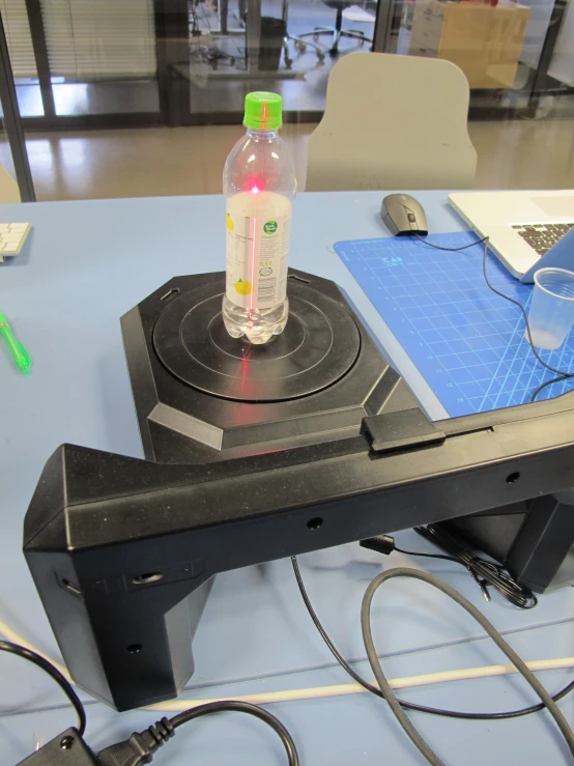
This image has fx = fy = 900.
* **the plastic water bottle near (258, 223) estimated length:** 25.3 centimeters
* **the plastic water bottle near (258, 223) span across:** 6.3 centimeters
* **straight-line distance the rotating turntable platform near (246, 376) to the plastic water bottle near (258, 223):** 15.4 centimeters
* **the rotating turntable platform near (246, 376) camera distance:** 91.3 centimeters
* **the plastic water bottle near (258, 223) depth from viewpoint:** 87.4 centimeters
